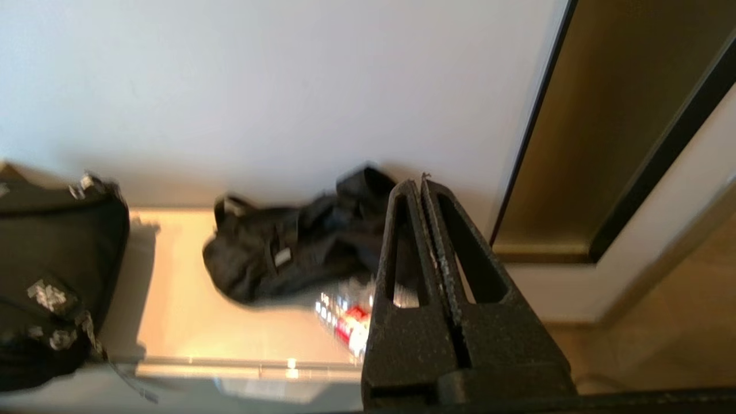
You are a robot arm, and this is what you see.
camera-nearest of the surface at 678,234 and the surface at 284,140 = surface at 284,140
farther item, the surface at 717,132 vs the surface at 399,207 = surface at 717,132
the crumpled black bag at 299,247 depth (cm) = 66.8
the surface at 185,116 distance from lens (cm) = 67.0
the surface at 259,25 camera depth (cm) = 53.7
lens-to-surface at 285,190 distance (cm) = 81.1
